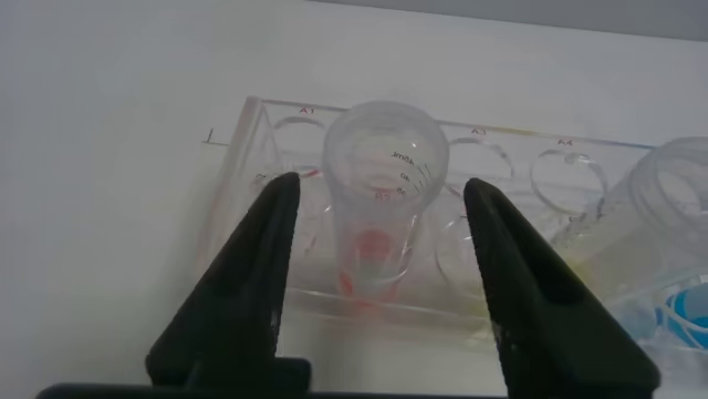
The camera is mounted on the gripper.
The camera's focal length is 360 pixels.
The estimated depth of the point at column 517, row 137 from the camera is 23.7 cm.
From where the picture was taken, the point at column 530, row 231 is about 10.1 cm away.
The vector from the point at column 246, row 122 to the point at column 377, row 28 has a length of 13.6 cm.
